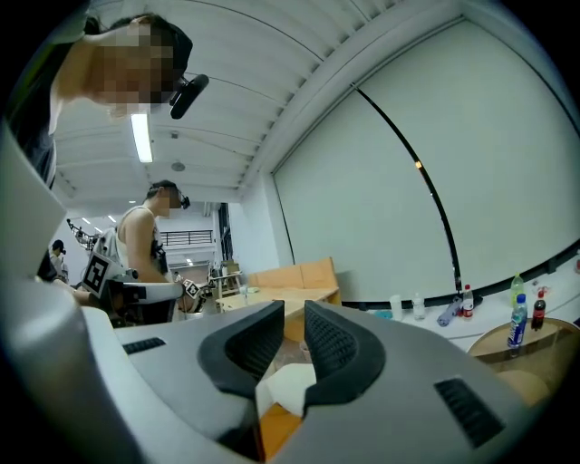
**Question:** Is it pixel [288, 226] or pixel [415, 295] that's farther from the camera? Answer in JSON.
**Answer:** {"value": "pixel [288, 226]"}

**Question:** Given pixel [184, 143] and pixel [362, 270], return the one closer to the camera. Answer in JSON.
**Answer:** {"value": "pixel [362, 270]"}

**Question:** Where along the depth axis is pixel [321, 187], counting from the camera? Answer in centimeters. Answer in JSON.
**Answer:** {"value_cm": 150}

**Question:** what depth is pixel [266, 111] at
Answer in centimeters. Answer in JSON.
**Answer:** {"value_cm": 148}

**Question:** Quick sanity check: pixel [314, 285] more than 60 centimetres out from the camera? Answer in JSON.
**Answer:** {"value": true}

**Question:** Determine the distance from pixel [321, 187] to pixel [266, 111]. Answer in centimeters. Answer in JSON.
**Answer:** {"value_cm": 128}

